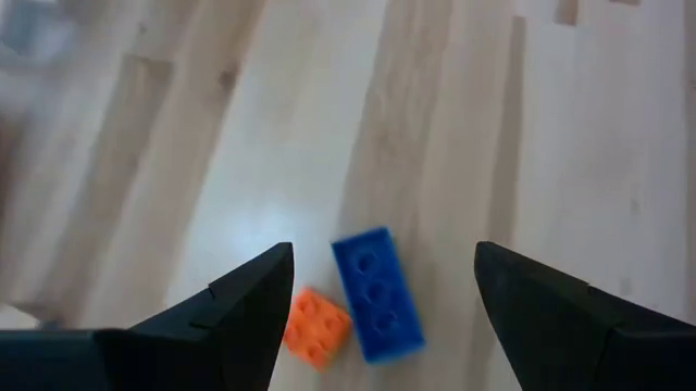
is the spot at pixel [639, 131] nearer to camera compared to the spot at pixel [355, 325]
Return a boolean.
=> false
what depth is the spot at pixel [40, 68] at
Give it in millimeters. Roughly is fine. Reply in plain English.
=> Approximately 240 millimeters.
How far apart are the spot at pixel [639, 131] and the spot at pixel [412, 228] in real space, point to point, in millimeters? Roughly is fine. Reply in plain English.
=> It comes to 166 millimeters.
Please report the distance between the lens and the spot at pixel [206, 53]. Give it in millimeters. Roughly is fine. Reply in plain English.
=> Looks like 243 millimeters.
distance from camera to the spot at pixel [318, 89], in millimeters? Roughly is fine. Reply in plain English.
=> Roughly 237 millimeters from the viewpoint.
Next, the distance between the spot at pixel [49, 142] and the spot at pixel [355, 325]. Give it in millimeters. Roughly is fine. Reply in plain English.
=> They're about 229 millimeters apart.
